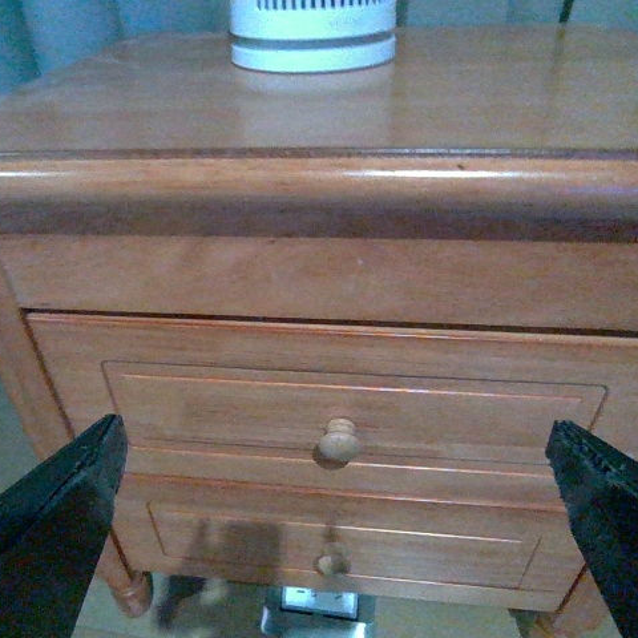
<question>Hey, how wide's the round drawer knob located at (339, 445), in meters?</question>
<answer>0.024 meters</answer>
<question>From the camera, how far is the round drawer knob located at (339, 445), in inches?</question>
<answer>13.3 inches</answer>
